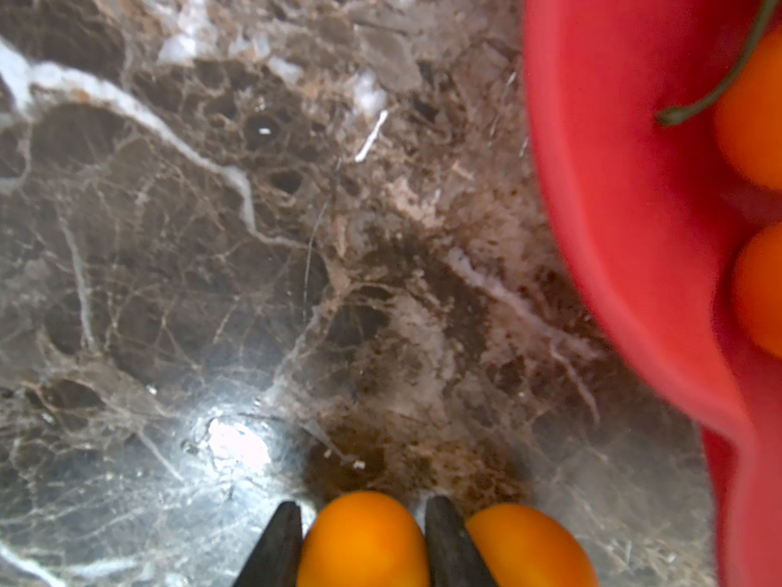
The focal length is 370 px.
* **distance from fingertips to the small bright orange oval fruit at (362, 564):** 17 millimeters
